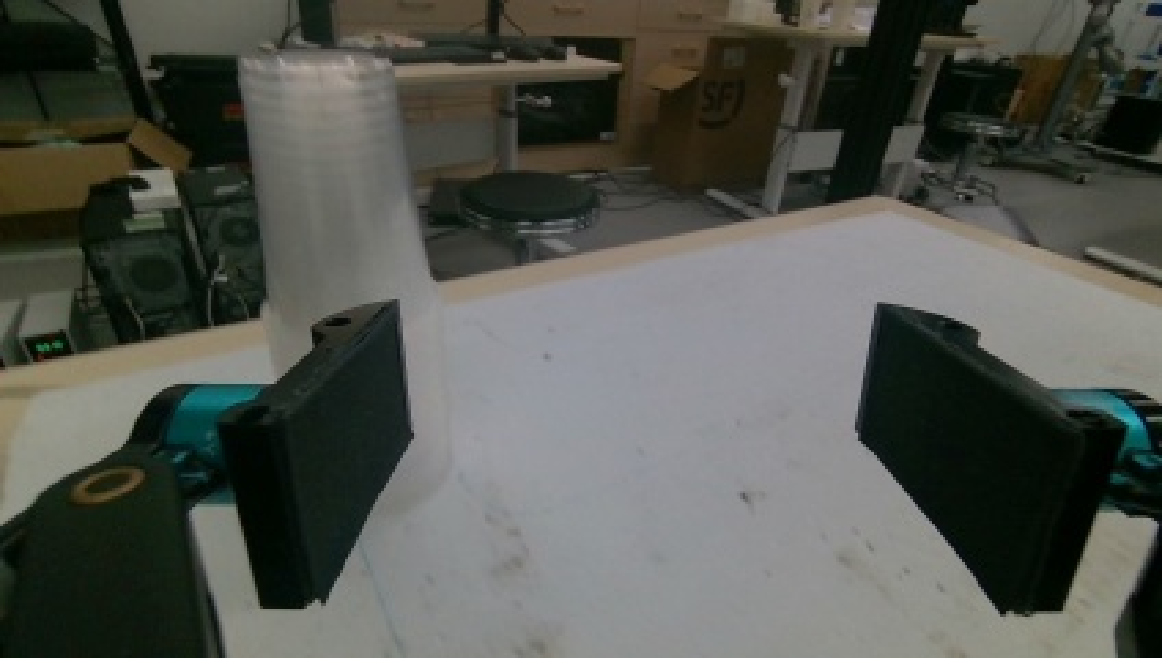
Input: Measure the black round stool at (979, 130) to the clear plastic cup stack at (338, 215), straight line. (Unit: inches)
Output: 122in
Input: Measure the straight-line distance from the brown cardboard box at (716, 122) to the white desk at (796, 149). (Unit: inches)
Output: 19in
